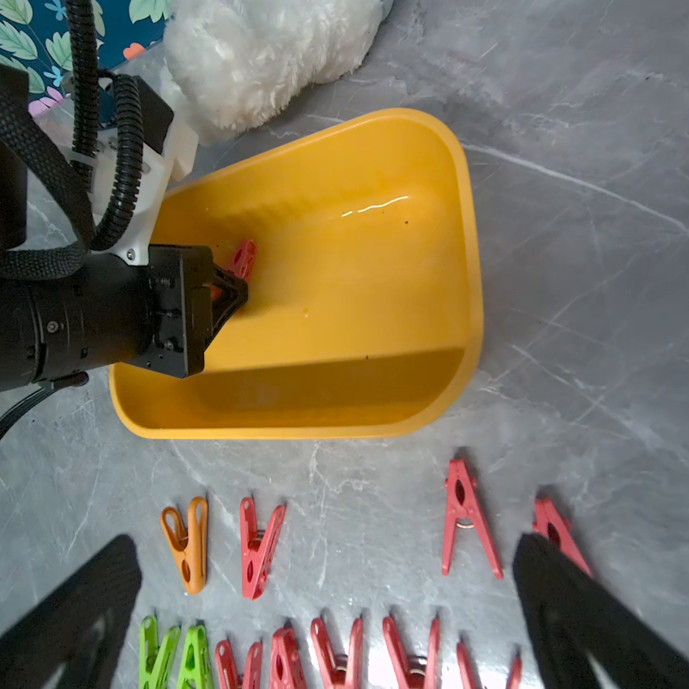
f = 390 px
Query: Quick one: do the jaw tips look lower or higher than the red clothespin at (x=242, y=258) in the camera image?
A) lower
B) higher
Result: A)
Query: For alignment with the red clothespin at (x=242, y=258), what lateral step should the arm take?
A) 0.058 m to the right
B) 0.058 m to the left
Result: B)
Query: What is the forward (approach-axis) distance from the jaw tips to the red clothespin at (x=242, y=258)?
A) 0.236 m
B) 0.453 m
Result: A)
